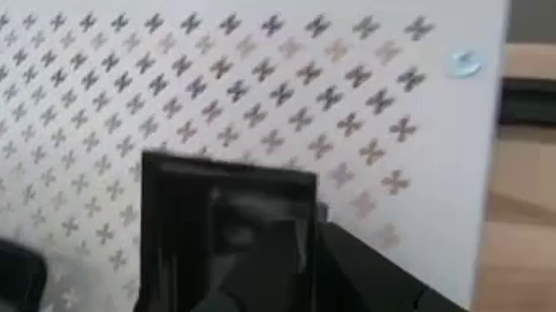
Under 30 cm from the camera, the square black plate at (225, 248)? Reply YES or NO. YES
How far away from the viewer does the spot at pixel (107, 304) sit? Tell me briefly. The depth is 17.8 cm.
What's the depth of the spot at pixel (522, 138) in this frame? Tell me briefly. It's about 27.3 cm away.
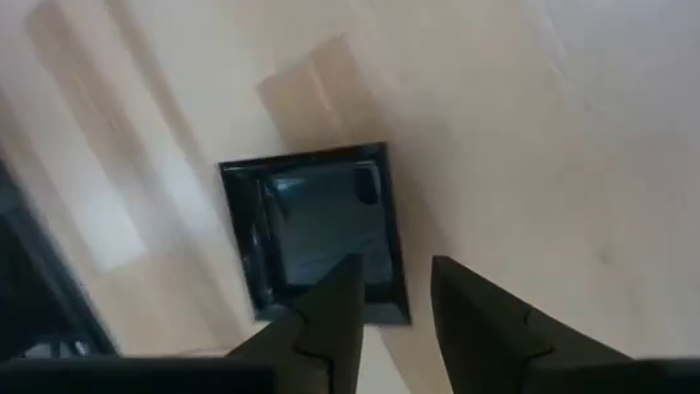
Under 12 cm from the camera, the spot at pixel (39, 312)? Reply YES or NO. NO
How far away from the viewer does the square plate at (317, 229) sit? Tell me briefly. The depth is 15.2 cm.
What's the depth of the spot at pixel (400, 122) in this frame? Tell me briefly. It's about 14.1 cm away.
